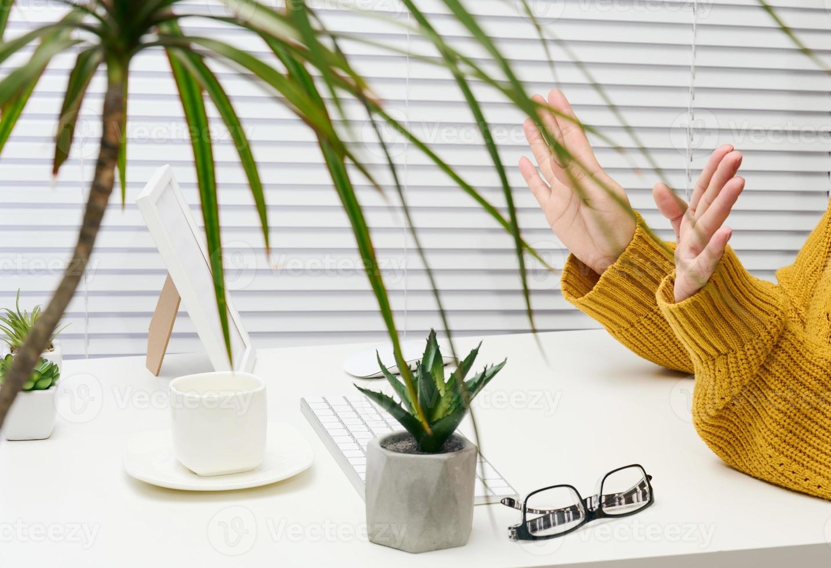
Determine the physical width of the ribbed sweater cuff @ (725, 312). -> 0.101 m
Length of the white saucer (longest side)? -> 0.155 m
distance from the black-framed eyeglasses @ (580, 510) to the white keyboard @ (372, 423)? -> 0.239 m
